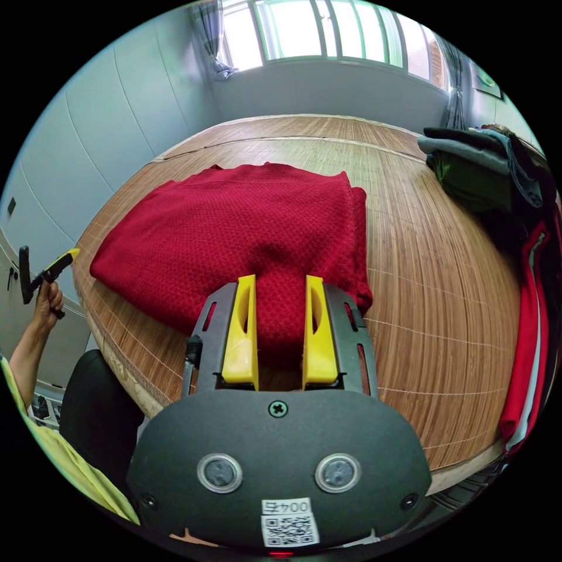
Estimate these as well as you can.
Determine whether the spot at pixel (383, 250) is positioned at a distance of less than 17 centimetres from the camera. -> no
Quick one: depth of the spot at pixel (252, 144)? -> Roughly 52.2 centimetres.
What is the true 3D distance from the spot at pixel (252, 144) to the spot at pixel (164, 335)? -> Straight line: 73.6 centimetres.
